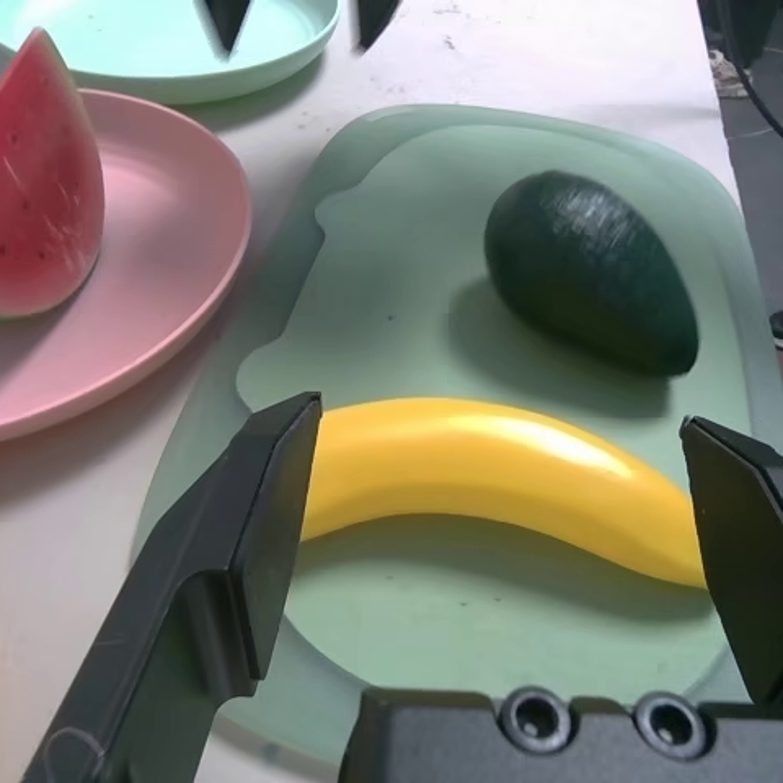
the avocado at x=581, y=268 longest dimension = 7.4 cm
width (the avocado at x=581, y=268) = 4.9 cm
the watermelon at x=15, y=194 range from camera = 19.4 cm
